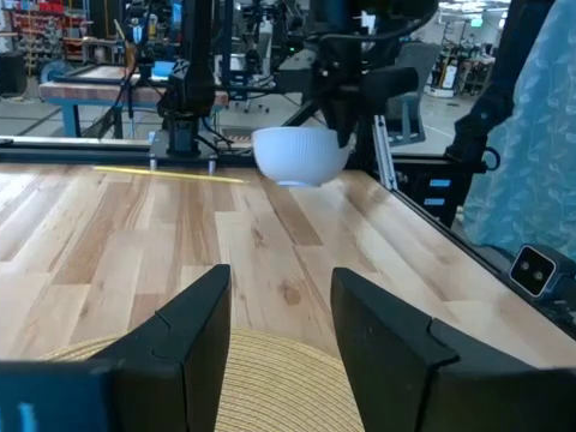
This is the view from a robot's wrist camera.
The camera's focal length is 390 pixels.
1. Estimate the distance between the camera and the white ribbed bowl at pixel (x=300, y=156). In cm, please.
51.6 cm.
2. Could you tell me the width of the white ribbed bowl at pixel (x=300, y=156), in cm?
8.0 cm.
3. How long does the white ribbed bowl at pixel (x=300, y=156) measure from end to end, in cm?
12.9 cm.
4. distance from camera to the mat at pixel (x=275, y=378), in cm?
30.3 cm.
